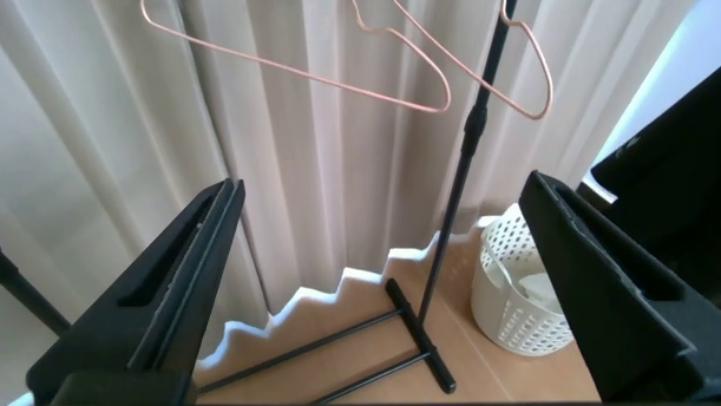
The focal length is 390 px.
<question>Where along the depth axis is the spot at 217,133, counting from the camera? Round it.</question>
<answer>74 cm</answer>
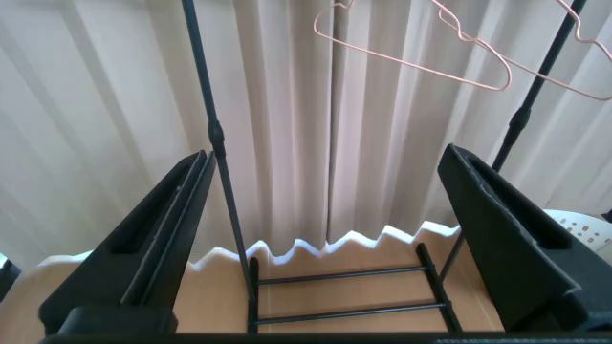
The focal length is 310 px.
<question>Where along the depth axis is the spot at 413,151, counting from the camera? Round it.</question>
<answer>116 cm</answer>
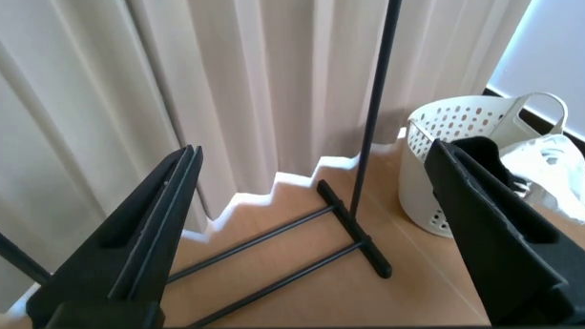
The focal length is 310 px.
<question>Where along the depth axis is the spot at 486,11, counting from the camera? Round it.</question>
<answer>112 cm</answer>
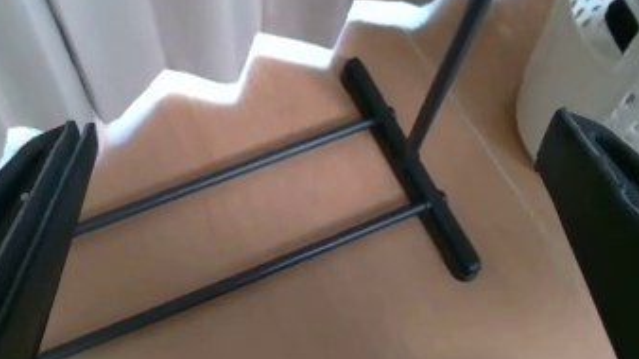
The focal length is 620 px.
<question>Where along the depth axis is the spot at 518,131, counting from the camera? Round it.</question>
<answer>104 cm</answer>
